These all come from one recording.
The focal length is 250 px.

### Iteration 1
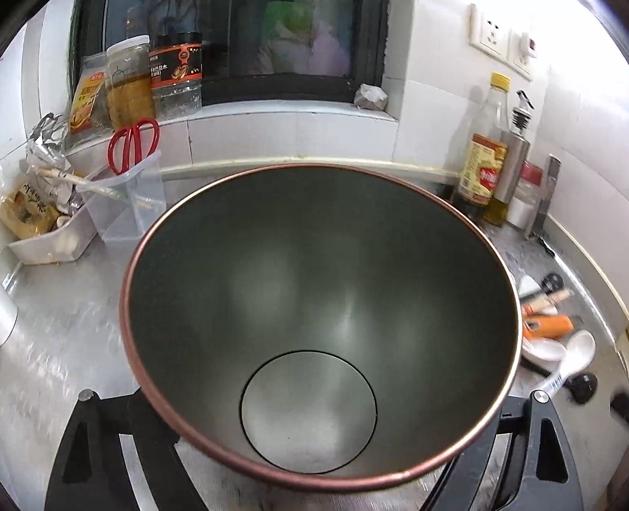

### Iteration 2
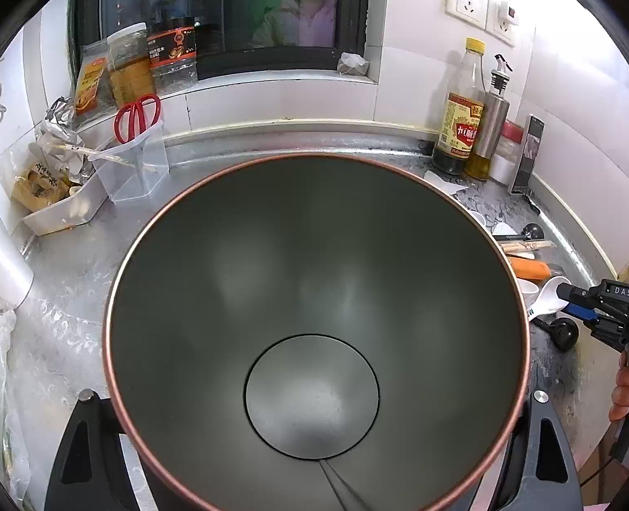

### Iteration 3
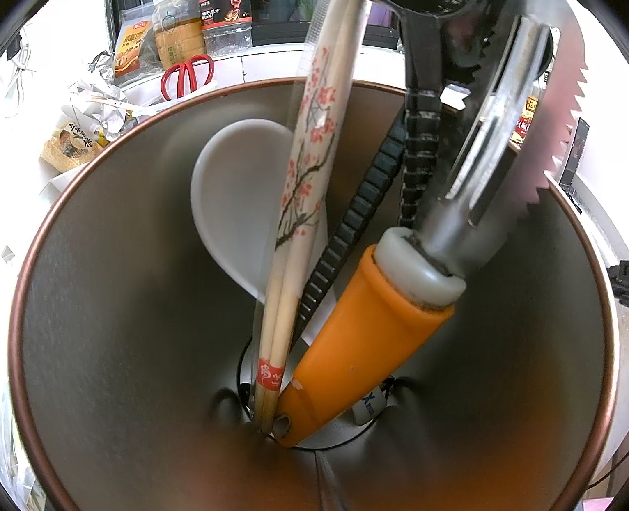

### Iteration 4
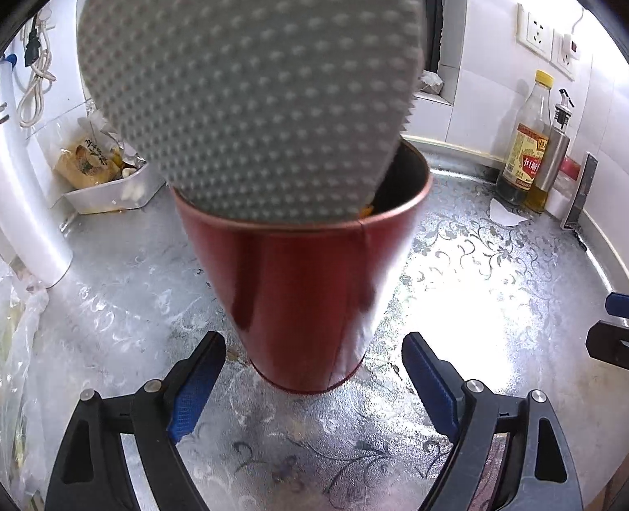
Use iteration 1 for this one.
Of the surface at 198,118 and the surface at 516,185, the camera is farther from the surface at 516,185.
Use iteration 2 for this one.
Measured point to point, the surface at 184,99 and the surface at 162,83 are 6 centimeters apart.
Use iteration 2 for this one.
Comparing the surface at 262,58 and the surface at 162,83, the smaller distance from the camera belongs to the surface at 162,83.
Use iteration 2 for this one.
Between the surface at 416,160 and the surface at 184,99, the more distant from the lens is the surface at 416,160.
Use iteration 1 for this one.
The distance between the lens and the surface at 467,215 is 35 centimeters.
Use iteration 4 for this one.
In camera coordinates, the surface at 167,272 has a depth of 21 centimeters.
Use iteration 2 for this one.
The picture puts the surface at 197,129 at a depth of 33 centimeters.
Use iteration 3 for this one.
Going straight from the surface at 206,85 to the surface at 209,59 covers 7 centimeters.
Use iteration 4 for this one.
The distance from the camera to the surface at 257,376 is 15 centimeters.
